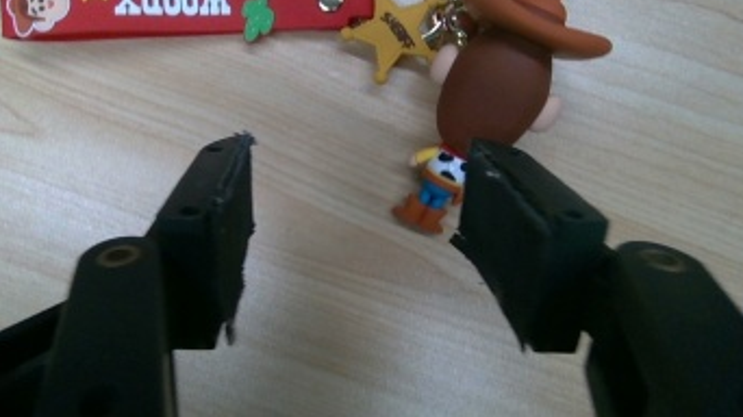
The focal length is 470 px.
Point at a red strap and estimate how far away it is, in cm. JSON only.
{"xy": [81, 7], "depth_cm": 13.2}
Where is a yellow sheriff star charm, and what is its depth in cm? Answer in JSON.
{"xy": [392, 31], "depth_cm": 13.6}
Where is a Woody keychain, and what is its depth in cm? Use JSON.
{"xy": [487, 31], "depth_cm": 12.3}
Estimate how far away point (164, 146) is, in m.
0.147
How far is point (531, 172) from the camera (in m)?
0.085
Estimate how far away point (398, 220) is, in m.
0.146
